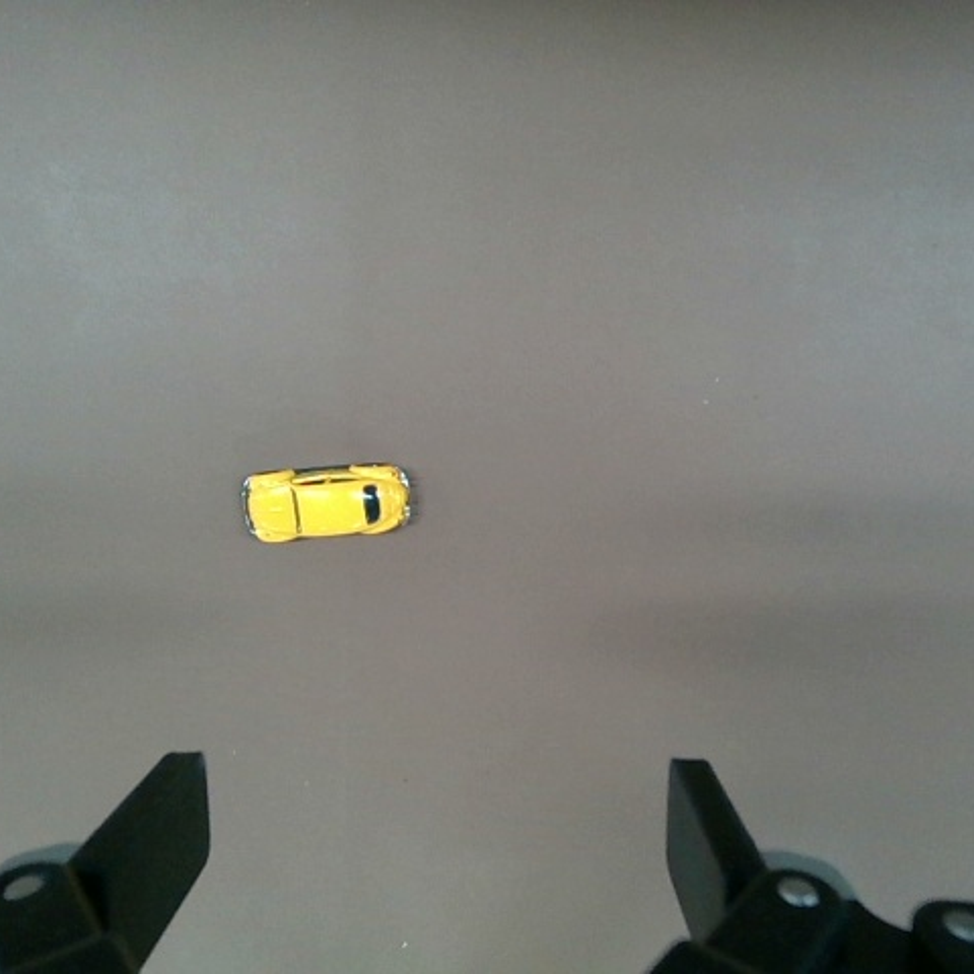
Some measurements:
[INFO] the yellow beetle car left or right of hand: left
[INFO] the yellow beetle car vertical misalignment, end effector frame (millimetres): 15 up
